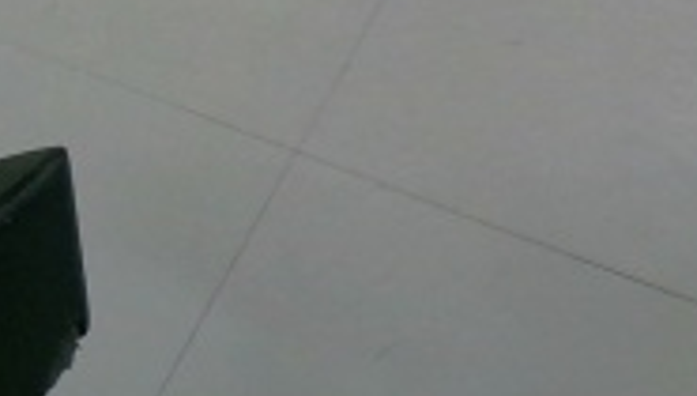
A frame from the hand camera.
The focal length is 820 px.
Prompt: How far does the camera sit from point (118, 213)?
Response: 0.222 m

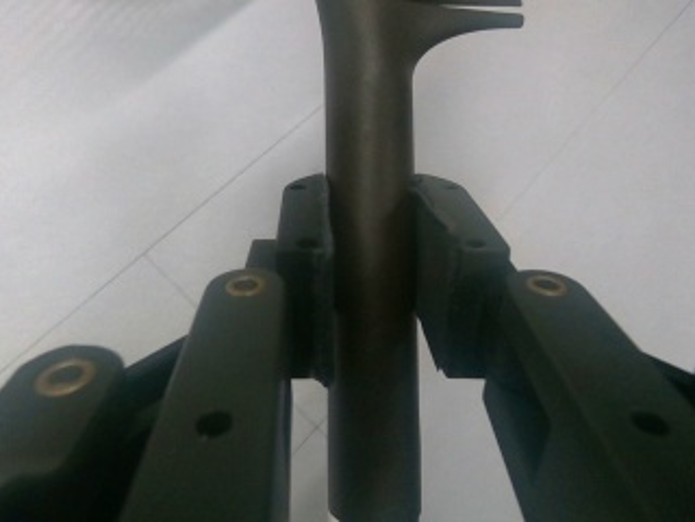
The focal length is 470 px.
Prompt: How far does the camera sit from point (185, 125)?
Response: 0.204 m

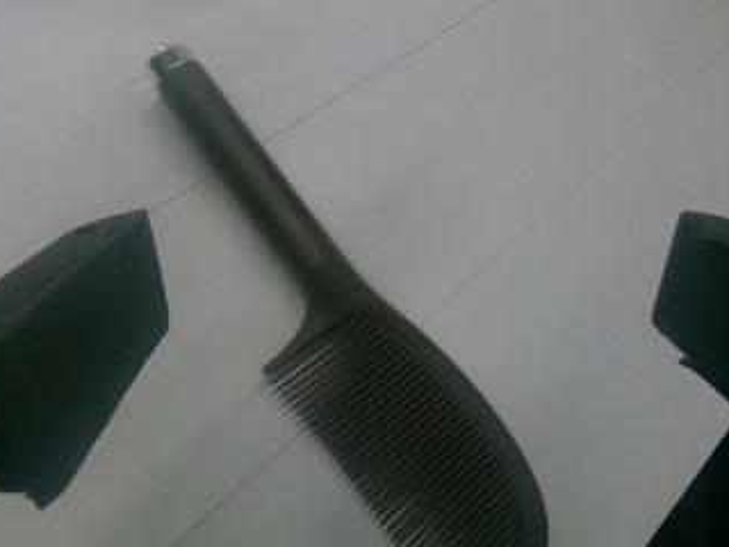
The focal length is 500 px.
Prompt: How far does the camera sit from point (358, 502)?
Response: 0.158 m

